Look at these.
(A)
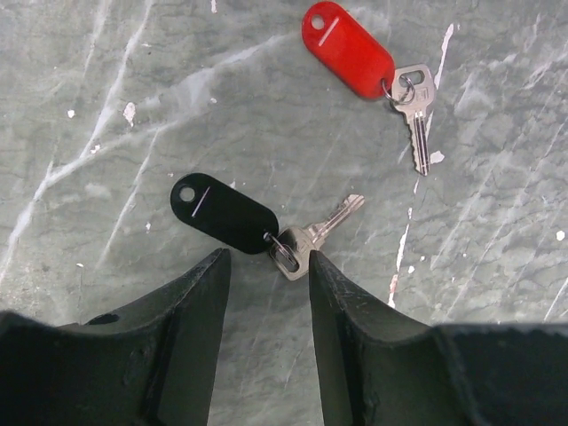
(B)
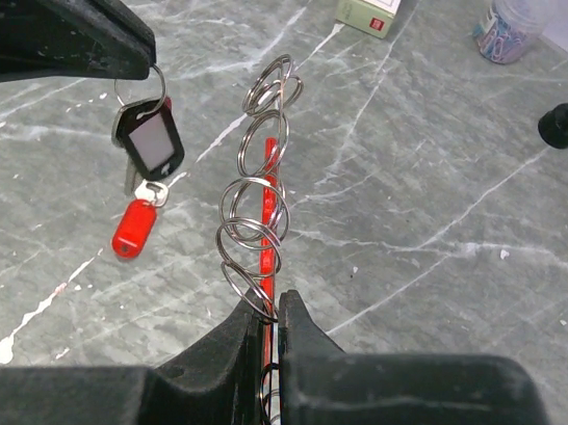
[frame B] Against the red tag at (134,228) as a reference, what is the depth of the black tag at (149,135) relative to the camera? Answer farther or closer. closer
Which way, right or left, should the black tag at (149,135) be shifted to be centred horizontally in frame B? right
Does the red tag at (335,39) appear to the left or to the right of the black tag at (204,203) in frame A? right
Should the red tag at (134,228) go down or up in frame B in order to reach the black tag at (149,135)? up
